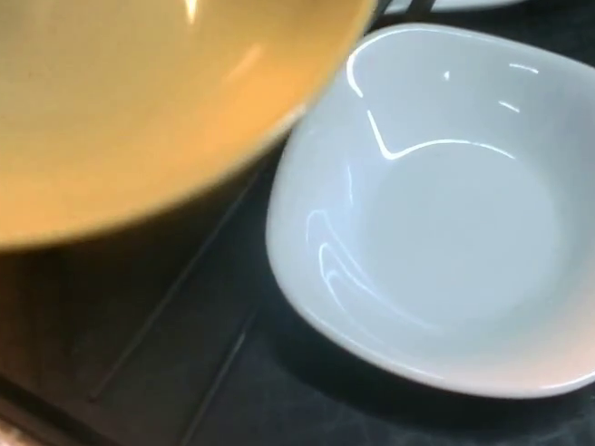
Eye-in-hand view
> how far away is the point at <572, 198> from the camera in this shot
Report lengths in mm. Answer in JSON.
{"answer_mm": 302}
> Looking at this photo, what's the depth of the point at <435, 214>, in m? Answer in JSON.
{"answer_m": 0.309}
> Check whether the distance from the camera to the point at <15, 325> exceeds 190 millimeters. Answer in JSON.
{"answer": true}
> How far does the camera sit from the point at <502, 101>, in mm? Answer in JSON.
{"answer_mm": 312}
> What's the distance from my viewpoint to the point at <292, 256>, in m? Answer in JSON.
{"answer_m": 0.278}
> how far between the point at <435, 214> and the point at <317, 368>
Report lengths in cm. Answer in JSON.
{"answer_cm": 7.3}
